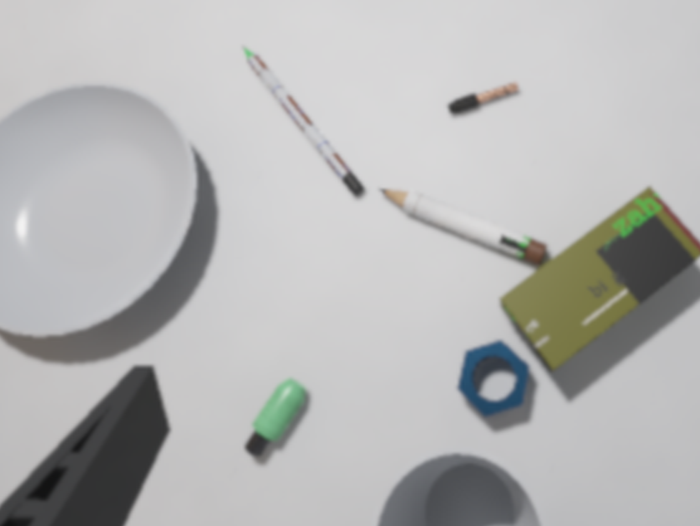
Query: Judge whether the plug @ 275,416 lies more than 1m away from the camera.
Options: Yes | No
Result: No
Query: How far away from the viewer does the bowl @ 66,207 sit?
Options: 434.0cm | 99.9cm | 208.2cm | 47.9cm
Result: 47.9cm
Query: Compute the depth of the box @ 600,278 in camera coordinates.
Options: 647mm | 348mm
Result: 348mm
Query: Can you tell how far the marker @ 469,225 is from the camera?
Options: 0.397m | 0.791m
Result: 0.397m
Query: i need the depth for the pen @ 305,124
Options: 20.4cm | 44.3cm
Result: 44.3cm
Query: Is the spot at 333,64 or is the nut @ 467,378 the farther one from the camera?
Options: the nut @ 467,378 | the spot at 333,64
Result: the spot at 333,64
